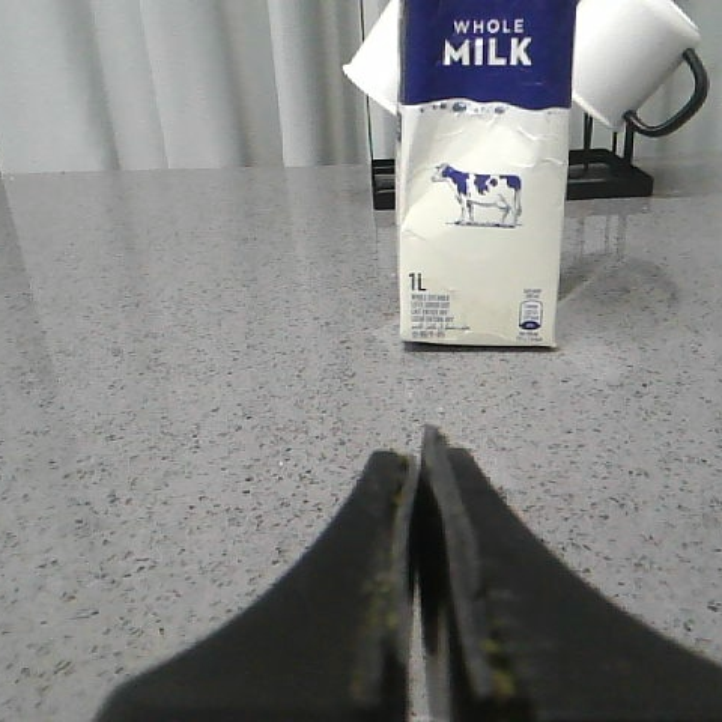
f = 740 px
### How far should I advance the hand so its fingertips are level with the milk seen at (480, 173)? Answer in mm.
219 mm.

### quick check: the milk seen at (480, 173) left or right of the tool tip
Right.

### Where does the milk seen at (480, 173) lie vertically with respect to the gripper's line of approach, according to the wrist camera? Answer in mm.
24 mm up.

